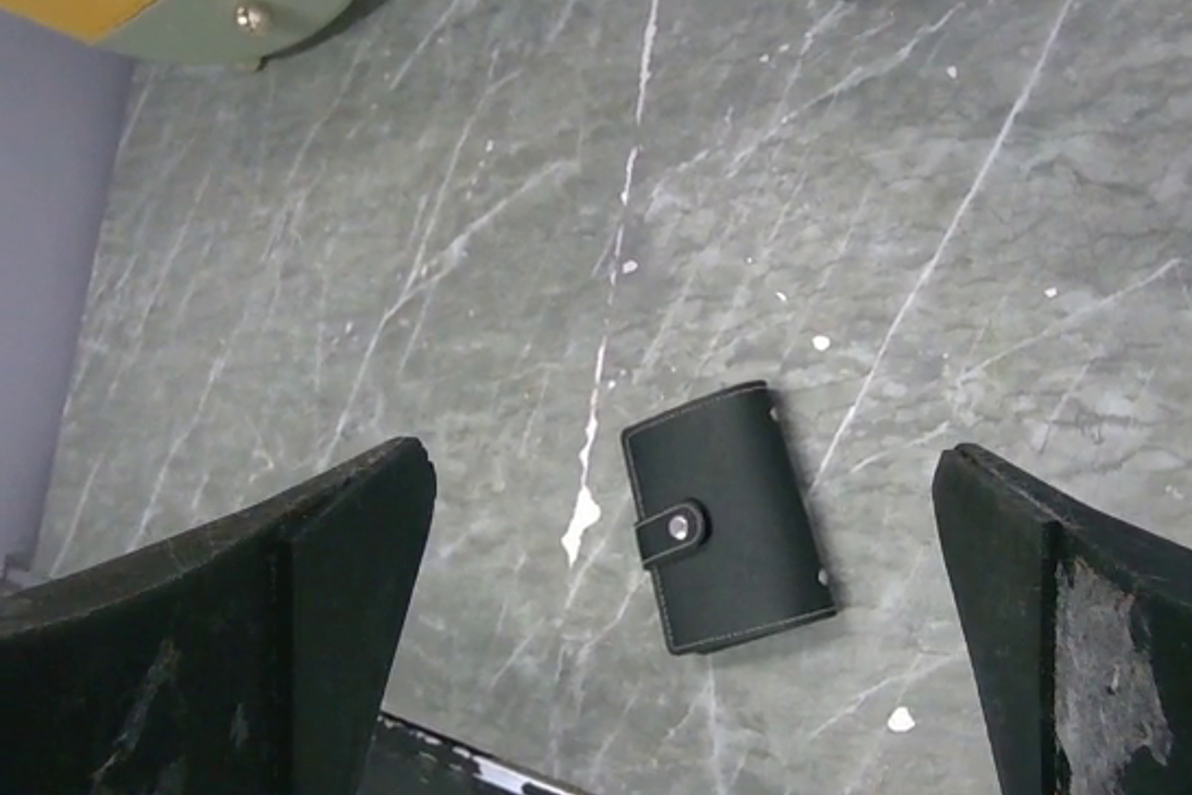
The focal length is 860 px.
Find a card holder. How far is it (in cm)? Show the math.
Position in the image: (725, 538)
Opposite edges: (686, 404), (755, 639)
Size in the image = √((755 - 686)² + (639 - 404)²) = 245 px
Physical size ≈ 10.5 cm
Distance = focal length · physical size / size in the image = 860 · 10.5 / 245 = 36.9 cm
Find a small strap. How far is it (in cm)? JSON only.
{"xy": [671, 536], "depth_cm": 37.8}
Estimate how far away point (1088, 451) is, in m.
0.33
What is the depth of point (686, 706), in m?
0.39
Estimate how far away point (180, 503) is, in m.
0.58
